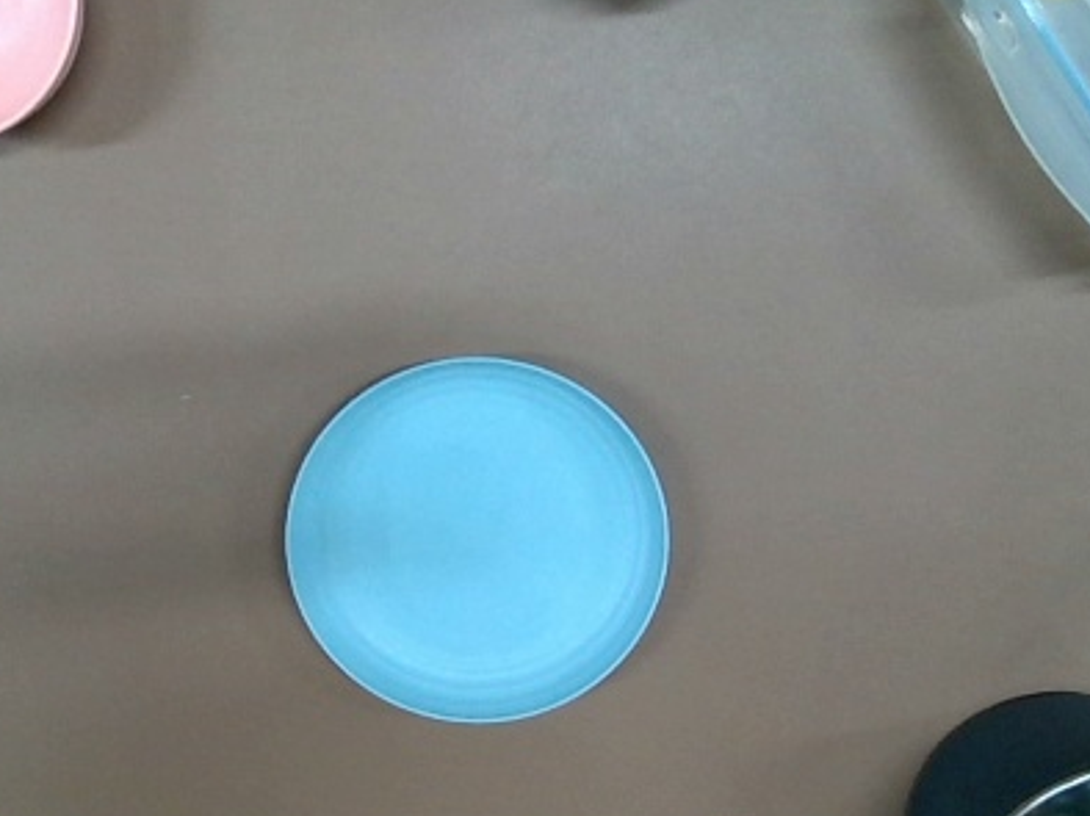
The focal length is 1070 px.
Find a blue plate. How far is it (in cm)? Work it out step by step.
Position in the image: (479, 507)
Endpoints: (286, 539), (668, 539)
Apparent size = 668 − 286 = 382 px
Real size ≈ 20.2 cm
Distance from the camera = focal length × real size ÷ apparent size = 1070 × 20.2 ÷ 382 = 56.6 cm
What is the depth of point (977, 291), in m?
0.54
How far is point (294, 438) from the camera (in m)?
0.57
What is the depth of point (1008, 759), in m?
0.56
